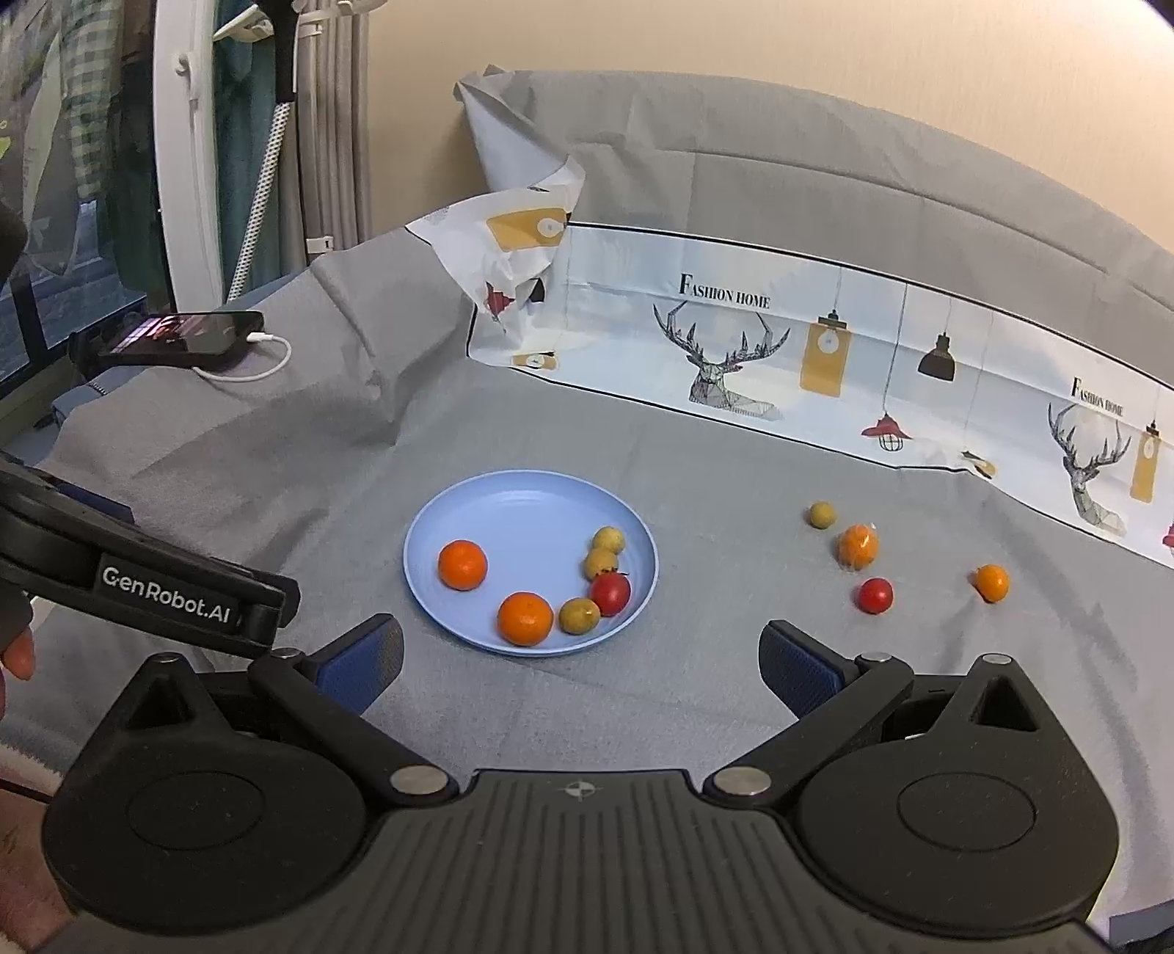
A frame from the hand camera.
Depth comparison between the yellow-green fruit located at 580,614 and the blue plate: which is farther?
The blue plate.
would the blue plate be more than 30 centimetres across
No.
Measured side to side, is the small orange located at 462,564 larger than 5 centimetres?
No.
